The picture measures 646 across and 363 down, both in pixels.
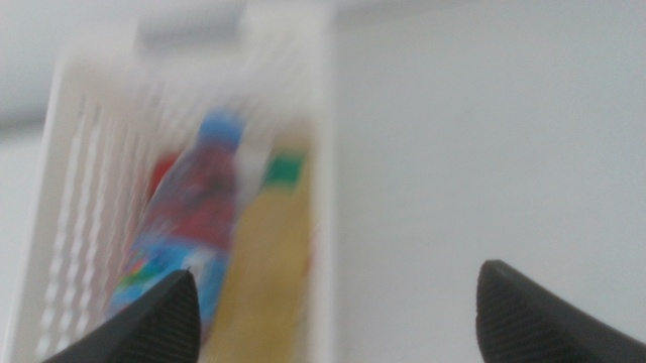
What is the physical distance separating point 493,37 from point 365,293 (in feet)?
0.882

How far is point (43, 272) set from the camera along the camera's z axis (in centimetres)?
27.5

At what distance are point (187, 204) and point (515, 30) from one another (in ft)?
1.111

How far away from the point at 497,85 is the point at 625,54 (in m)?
0.113

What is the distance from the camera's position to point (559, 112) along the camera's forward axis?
15.73 inches

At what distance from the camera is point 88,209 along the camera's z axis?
1.042 feet

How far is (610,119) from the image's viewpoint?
0.390 metres

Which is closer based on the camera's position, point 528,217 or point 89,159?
point 89,159

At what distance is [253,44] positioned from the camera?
1.059 ft

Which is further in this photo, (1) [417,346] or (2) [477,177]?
(2) [477,177]

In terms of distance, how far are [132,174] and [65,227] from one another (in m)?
0.093

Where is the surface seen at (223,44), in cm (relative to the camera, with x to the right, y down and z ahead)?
(-7.4, -9.9, 32.6)

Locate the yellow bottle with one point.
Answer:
(264,263)

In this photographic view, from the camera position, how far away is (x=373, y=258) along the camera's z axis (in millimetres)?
383

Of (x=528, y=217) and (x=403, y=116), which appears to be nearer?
(x=528, y=217)

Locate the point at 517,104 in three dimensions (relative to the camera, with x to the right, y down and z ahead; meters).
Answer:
(0.169, -0.071, 0.409)

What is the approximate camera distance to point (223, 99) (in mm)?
378

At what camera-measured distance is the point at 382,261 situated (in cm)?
38.1
